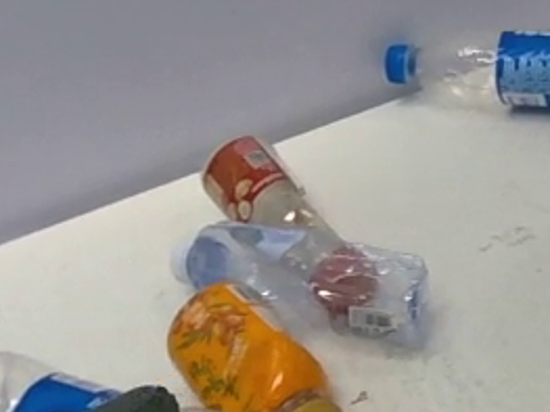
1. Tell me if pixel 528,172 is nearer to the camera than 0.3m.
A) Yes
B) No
B) No
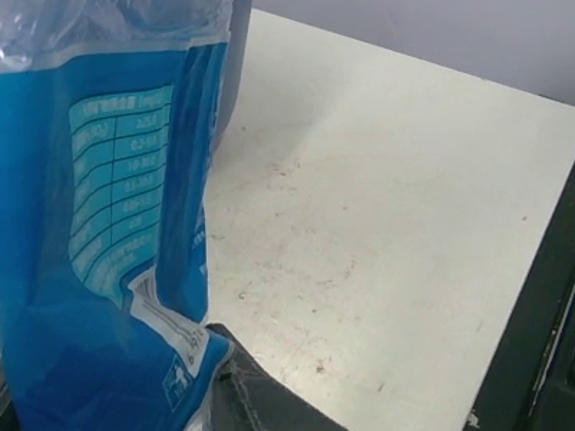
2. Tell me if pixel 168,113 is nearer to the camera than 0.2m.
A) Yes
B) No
A) Yes
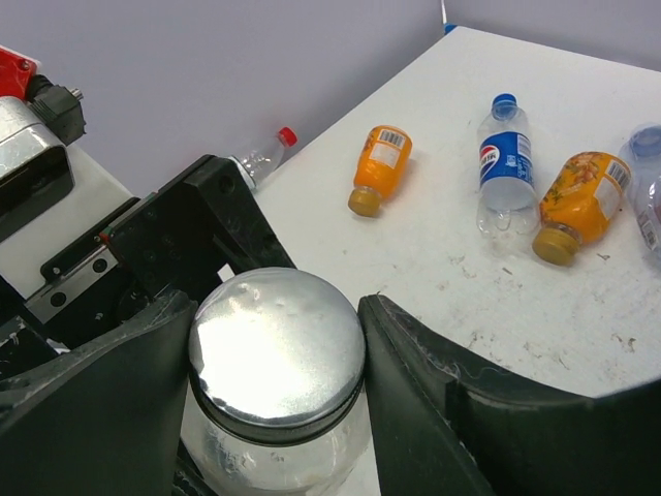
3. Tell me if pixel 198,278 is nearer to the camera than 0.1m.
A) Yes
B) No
B) No
